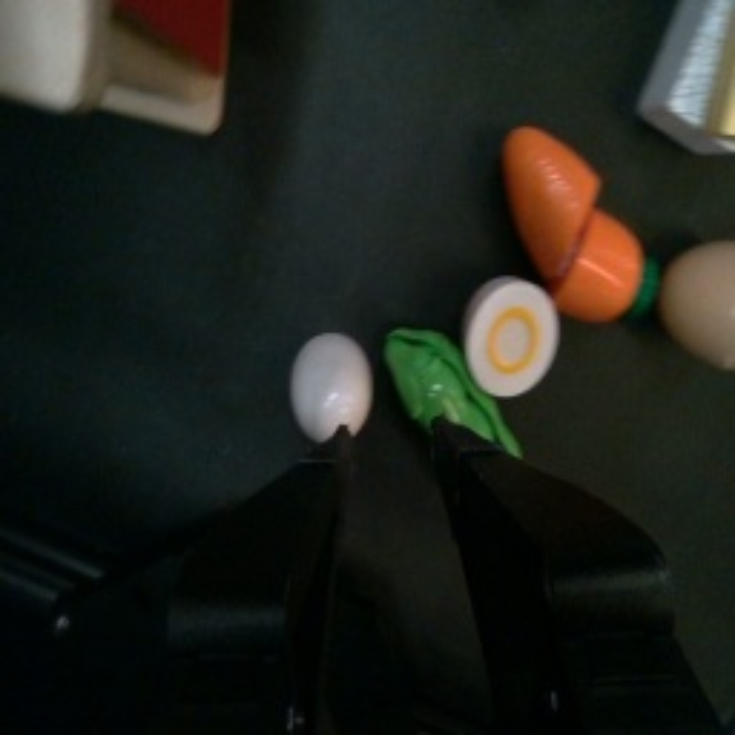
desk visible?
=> Yes.
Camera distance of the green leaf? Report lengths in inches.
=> 7.8 in.
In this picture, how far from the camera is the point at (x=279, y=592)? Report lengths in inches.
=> 2.8 in.
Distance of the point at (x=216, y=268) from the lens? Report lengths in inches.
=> 8.0 in.
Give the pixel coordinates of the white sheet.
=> Can't see any white sheet.
